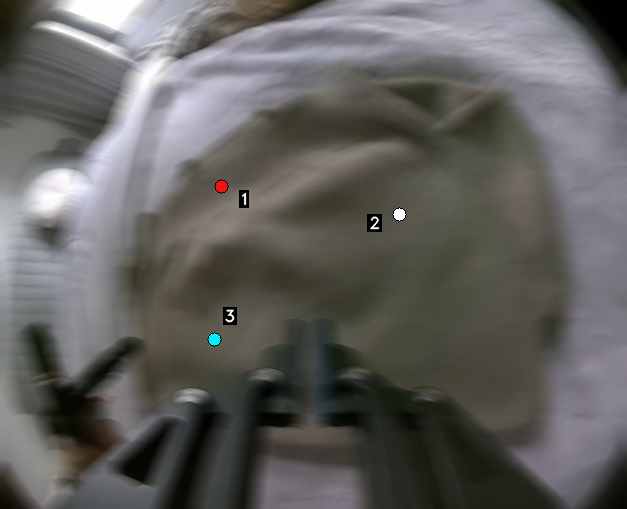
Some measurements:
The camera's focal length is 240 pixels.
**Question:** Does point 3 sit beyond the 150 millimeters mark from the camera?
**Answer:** Yep.

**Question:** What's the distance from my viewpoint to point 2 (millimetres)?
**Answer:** 144

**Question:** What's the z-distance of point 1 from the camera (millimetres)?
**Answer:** 226

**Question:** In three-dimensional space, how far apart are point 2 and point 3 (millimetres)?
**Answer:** 175

